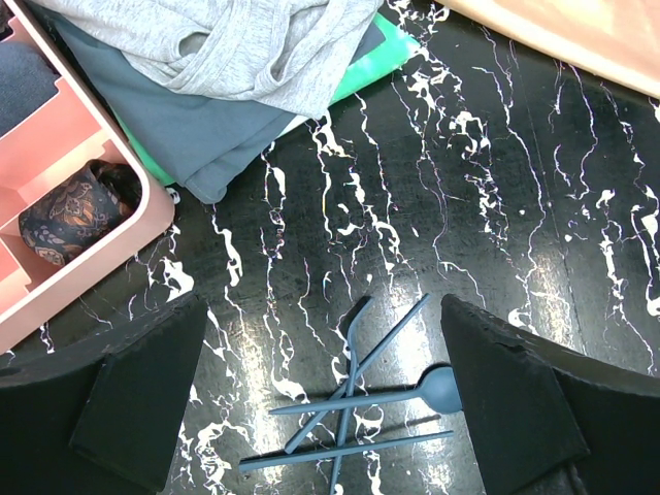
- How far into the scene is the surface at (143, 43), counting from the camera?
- 319 mm
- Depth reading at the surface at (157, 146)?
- 329 mm
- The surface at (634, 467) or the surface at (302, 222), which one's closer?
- the surface at (634, 467)
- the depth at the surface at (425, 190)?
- 373 mm
